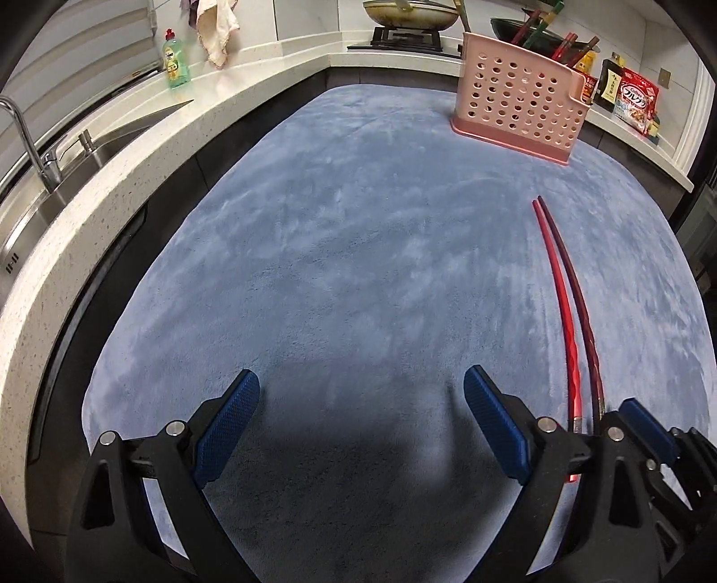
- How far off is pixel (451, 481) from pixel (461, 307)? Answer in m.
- 0.099 m
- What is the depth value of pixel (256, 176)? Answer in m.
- 0.239 m
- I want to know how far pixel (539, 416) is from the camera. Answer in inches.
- 4.7 in
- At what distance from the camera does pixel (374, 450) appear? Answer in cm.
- 11.5 cm
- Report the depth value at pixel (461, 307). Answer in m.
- 0.157 m
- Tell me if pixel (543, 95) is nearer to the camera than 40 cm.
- Yep
